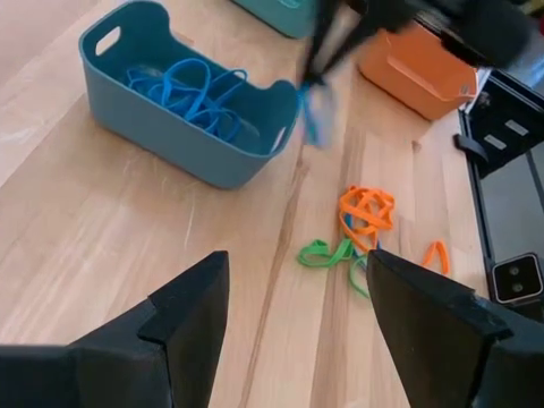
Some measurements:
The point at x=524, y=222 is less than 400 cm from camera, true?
yes

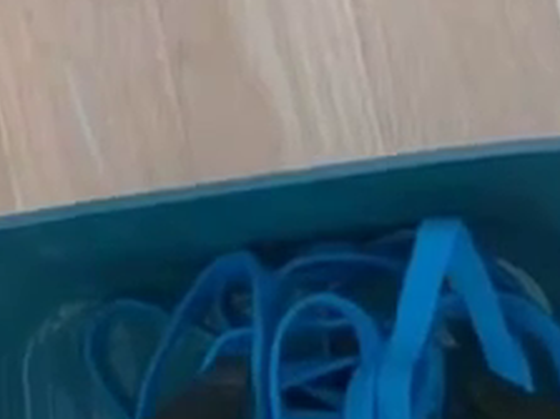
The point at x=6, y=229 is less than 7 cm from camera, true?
no

